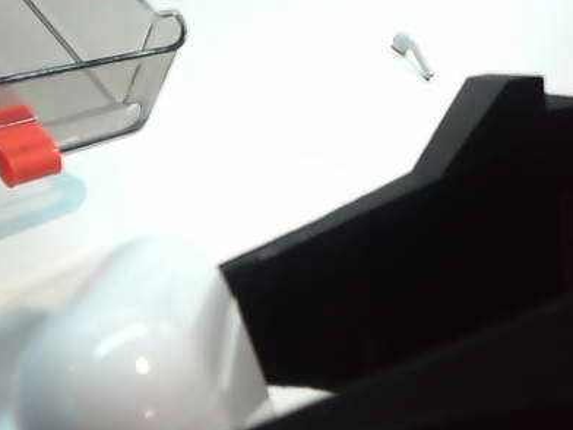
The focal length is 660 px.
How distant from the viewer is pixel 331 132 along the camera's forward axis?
0.384 metres

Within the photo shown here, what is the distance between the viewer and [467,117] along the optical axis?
11.7cm

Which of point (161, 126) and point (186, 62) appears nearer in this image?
point (161, 126)

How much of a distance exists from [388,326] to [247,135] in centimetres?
24.8

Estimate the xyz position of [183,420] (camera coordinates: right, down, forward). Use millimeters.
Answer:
(-10, 19, 63)

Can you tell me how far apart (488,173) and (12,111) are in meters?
0.134

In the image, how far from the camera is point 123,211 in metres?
0.283

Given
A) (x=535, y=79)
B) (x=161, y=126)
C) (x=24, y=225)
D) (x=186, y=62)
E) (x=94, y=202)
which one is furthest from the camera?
(x=186, y=62)

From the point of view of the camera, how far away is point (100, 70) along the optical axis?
7.75 inches

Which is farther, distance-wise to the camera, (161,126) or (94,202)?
(161,126)

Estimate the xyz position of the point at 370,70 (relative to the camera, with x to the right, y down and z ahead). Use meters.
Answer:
(0.057, -0.098, 0.449)

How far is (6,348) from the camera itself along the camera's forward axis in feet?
0.738

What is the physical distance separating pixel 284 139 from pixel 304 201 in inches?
1.73

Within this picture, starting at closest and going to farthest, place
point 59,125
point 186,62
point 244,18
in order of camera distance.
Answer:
point 59,125 < point 186,62 < point 244,18

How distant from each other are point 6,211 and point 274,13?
0.250 m

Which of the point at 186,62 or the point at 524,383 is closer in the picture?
the point at 524,383

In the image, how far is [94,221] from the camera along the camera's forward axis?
0.274m

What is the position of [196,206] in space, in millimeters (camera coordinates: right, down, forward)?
(-41, -4, 302)

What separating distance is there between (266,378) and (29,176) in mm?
107

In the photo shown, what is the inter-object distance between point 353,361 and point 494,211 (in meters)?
0.035

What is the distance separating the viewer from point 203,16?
40.7 centimetres

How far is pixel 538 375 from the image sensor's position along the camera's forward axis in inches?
2.08

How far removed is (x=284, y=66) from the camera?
408 millimetres
